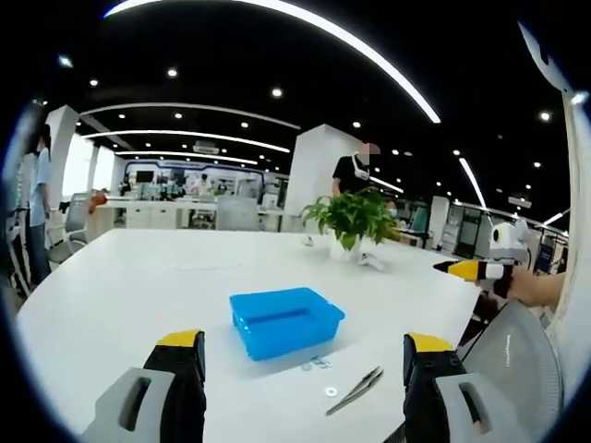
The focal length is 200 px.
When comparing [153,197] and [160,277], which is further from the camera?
[153,197]

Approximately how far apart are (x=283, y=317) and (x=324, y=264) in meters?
0.406

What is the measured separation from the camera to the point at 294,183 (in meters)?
3.472

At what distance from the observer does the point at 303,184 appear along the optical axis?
10.613 ft

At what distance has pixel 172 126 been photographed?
3122mm

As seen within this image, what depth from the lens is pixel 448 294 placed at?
560 millimetres

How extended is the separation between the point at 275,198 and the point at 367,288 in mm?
3120

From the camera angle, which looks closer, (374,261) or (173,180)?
(374,261)

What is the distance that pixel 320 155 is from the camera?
2.937 metres

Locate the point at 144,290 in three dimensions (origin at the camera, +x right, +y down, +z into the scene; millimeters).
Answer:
(-367, 113, 317)

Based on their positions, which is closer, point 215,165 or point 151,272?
point 151,272

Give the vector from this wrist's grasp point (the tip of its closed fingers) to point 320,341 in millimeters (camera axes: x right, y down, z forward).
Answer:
(20, 111, 181)

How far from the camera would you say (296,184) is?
340.0 centimetres

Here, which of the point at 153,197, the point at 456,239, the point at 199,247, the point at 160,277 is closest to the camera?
the point at 160,277

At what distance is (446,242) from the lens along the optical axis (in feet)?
14.425

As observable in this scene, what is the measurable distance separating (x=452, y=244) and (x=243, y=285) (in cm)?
562.9

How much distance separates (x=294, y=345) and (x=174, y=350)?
8.98 inches

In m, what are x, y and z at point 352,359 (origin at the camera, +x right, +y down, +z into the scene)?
(0.072, 0.189, 0.263)

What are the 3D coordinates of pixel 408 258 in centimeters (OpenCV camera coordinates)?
(61.5, 11.1, 106.3)

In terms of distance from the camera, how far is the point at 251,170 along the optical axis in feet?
16.039

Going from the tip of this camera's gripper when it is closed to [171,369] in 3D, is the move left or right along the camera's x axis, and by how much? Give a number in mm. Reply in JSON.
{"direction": "left", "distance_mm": 60}

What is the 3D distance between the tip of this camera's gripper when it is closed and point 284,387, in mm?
156

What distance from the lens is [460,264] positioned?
0.684 feet

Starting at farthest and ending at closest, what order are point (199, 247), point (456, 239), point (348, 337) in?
point (456, 239), point (199, 247), point (348, 337)

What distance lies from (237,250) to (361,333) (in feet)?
1.900

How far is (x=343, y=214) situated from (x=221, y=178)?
4.768 metres

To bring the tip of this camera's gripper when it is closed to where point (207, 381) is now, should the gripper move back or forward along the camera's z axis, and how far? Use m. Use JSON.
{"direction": "forward", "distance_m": 0.058}
